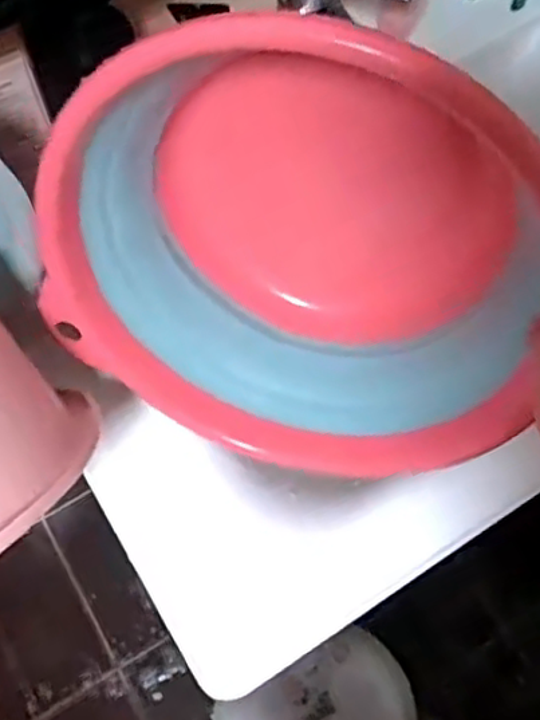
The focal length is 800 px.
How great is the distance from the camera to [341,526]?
612mm

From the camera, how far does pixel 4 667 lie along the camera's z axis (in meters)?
1.44

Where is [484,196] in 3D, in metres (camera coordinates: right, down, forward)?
(0.150, -0.115, 0.558)

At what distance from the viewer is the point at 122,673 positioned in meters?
1.43

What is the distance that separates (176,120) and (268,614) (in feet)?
1.24

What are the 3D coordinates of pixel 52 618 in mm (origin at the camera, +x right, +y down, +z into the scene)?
(-397, 470, 1467)

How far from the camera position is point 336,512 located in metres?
0.61

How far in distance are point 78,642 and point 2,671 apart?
5.49 inches

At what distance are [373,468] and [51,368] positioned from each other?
26.6cm

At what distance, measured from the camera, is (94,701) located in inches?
55.81

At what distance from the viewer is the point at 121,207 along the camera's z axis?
58.1 centimetres

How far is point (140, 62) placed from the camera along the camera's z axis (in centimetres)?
44.0

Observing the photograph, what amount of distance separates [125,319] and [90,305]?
0.03 meters

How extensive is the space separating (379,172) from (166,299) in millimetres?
194

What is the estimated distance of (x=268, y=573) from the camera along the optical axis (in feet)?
2.03

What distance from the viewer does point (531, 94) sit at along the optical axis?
87.9 cm

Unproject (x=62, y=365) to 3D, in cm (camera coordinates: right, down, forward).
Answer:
(-16.8, 0.4, 64.1)

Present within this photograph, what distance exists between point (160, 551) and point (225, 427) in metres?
0.11
